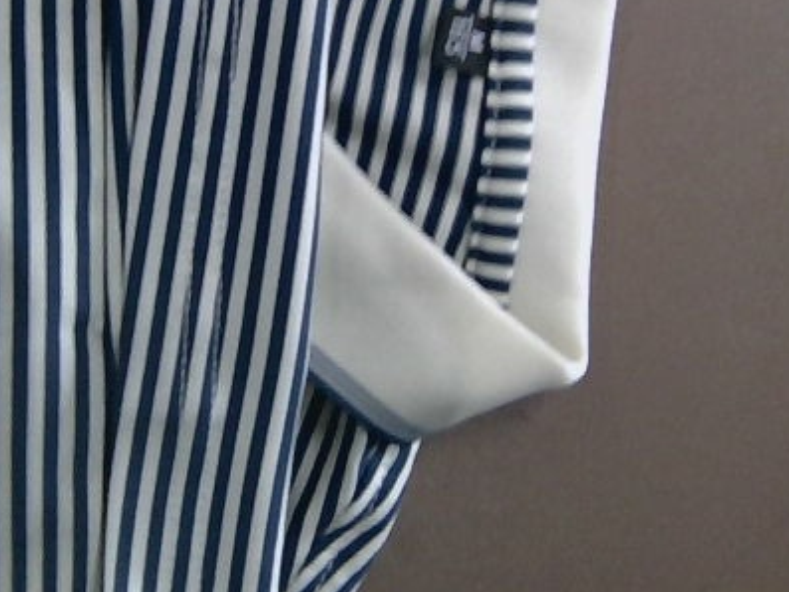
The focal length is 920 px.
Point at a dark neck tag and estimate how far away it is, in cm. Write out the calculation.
Location: (462, 38)
Opposite edges: (457, 70), (469, 11)
Apparent span = sqrt((469 - 457)^2 + (70 - 11)^2) = 60 px
Real span ≈ 1.4 cm
Distance from the camera = focal length * real span / apparent span = 920 * 1.4 / 60 = 21.5 cm
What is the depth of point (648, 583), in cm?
22.3
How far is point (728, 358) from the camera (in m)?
0.226
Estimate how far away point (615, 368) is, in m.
0.221
